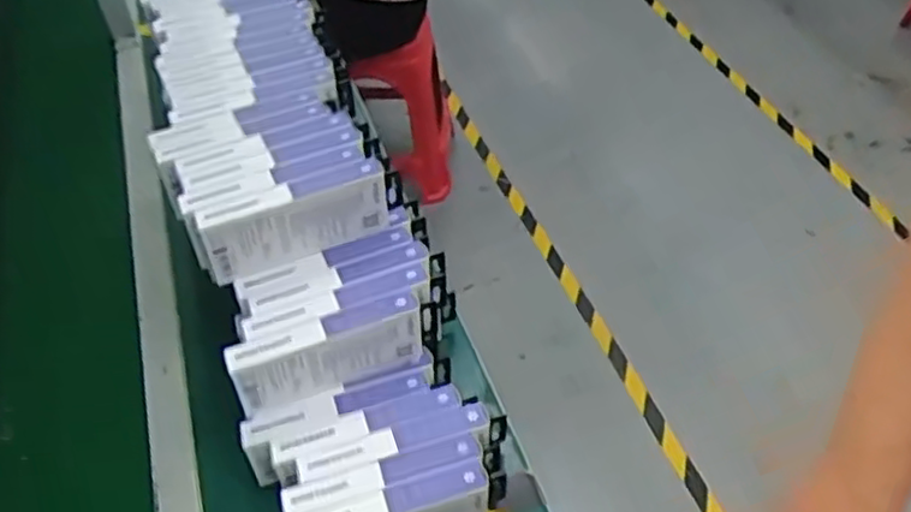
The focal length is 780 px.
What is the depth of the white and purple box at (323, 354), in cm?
71.8
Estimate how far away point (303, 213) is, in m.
0.720
